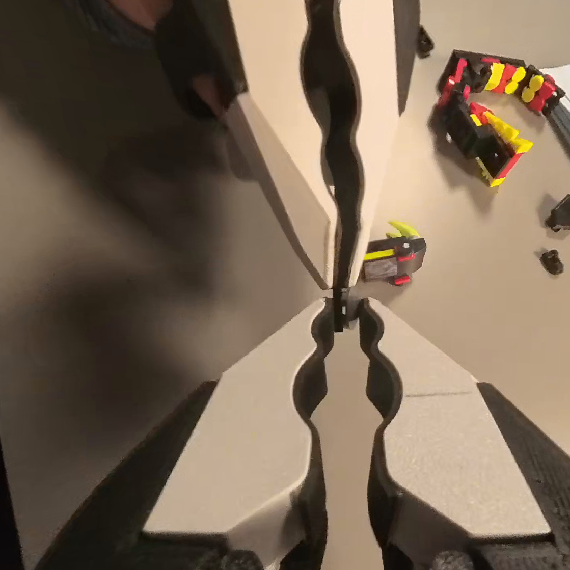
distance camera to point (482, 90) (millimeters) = 258
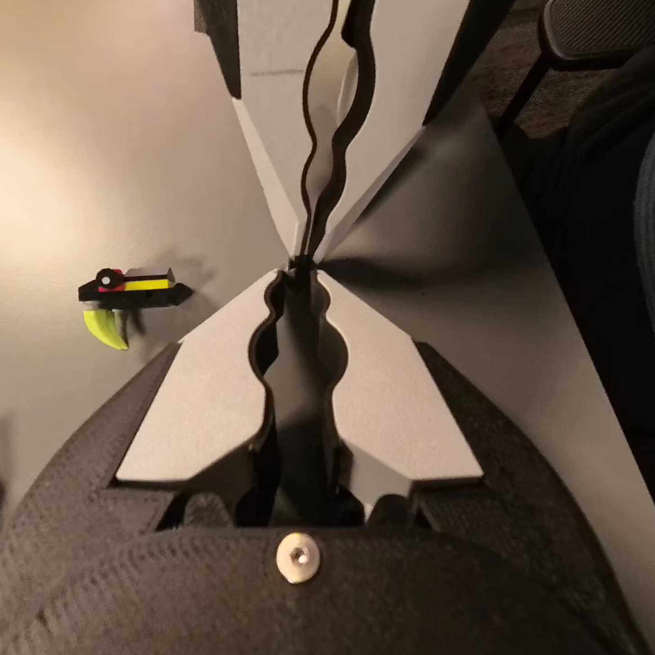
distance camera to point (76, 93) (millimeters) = 172
